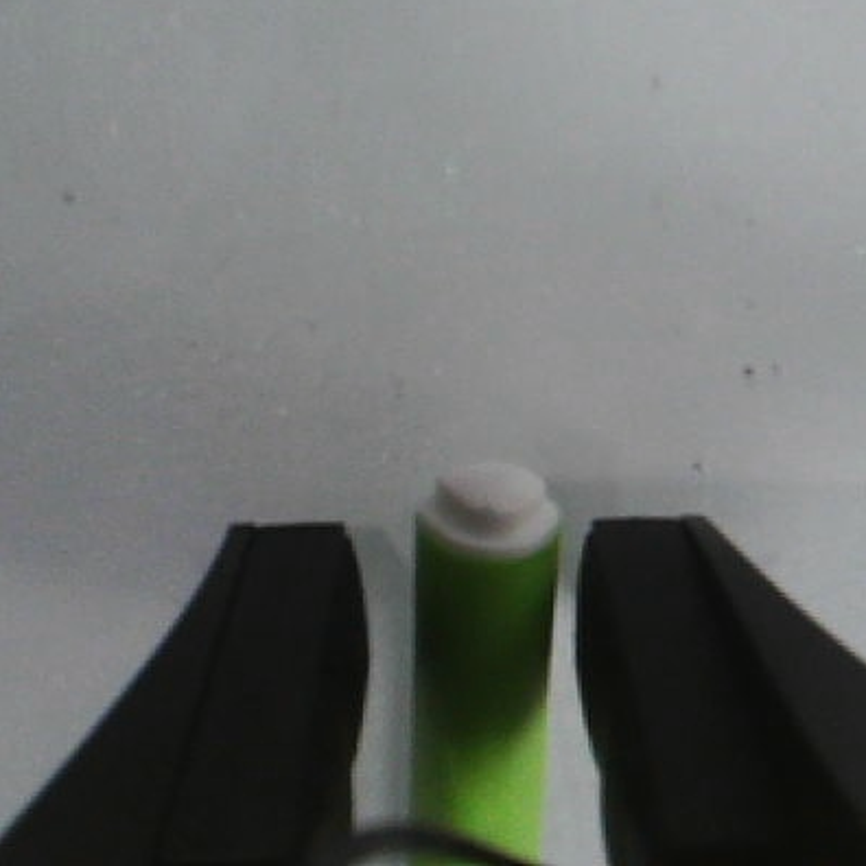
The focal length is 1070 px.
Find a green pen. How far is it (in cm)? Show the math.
Pixel: (486, 692)
Edges: (414, 662), (549, 664)
Apparent span = sqrt((549 - 414)**2 + (664 - 662)**2) = 135 px
Actual span ~ 1.5 cm
Depth = focal length * actual span / apparent span = 1070 * 1.5 / 135 = 11.9 cm
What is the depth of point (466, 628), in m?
0.112
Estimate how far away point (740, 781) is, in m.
0.078
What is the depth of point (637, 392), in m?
0.122
